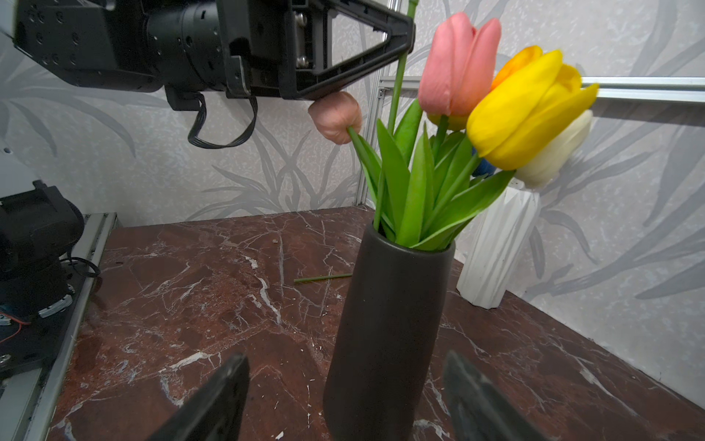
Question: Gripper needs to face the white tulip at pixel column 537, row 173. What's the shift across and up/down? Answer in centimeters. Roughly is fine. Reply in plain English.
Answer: 11 centimeters to the right and 5 centimeters up to line up with the white tulip at pixel column 537, row 173.

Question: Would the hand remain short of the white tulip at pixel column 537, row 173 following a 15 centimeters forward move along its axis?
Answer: No.

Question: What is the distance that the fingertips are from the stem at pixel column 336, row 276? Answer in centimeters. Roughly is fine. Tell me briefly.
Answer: Something like 41 centimeters.

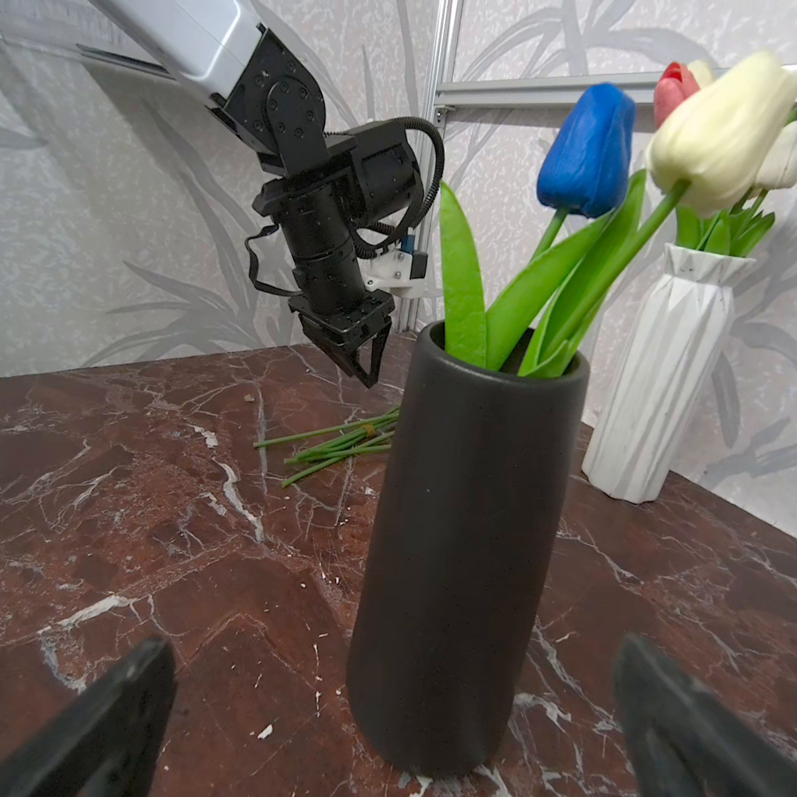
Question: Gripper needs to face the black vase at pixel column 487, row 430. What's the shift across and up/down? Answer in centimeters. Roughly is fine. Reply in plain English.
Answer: 4 centimeters to the right and 1 centimeter up to line up with the black vase at pixel column 487, row 430.

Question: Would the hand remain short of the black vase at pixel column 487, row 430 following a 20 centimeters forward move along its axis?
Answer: No.

